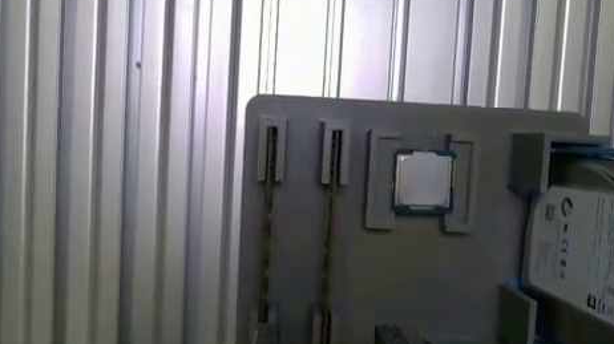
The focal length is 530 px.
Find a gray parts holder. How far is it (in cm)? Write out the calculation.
Position in the image: (352, 264)
Opposite edges: (240, 253), (519, 269)
Size in the image = √((519 − 240)² + (269 − 253)²) = 279 px
Real size ≈ 17.0 cm
Depth = focal length × real size / size in the image = 530 × 17.0 / 279 = 32.3 cm
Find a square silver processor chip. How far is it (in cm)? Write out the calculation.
Position in the image: (424, 172)
Opposite edges: (421, 213), (425, 150)
Size in the image = √((425 − 421)² + (213 − 150)²) = 63 px
Real size ≈ 3.7 cm
Depth = focal length × real size / size in the image = 530 × 3.7 / 63 = 31.1 cm
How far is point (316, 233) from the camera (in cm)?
31.2
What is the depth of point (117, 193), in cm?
31.6
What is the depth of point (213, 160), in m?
0.317
